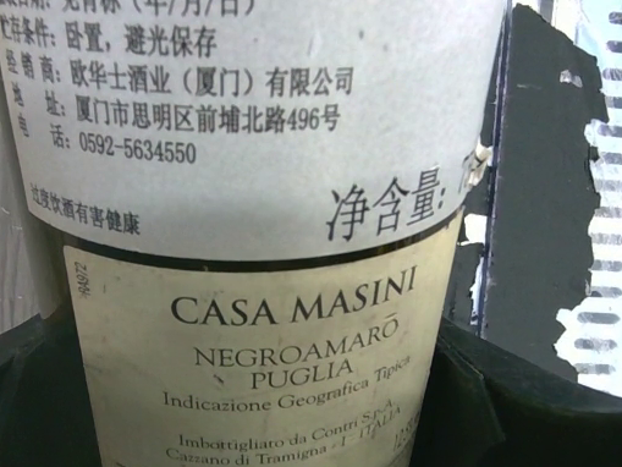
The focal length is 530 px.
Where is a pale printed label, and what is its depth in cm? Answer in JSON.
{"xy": [247, 76], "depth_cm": 5.0}
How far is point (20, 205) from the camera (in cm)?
20.6
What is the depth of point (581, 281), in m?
0.214
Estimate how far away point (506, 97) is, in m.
0.208
